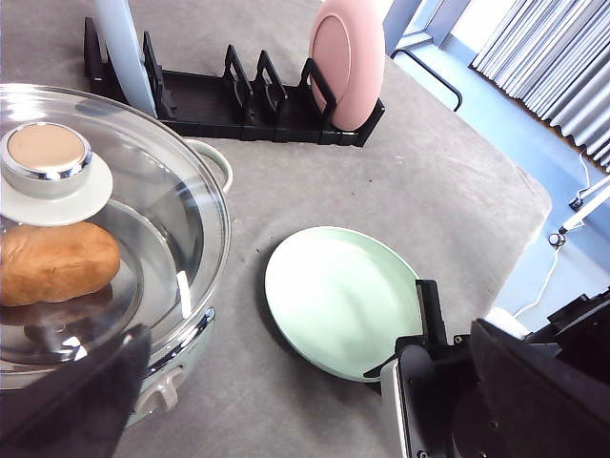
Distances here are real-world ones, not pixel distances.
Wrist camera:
The Euclidean distance from pixel column 131, row 405 to pixel column 581, row 326 measures 334 mm.
The vector from pixel column 75, row 431 to pixel column 124, row 258 has a length of 354 mm.
The distance between the lens and pixel column 131, row 405 is 93 mm.
In this image, the depth of pixel column 75, row 431 is roughly 77 mm.
From the lens, pixel column 355, row 73 is about 592 mm away.
The depth of pixel column 318, row 33 is 664 mm.
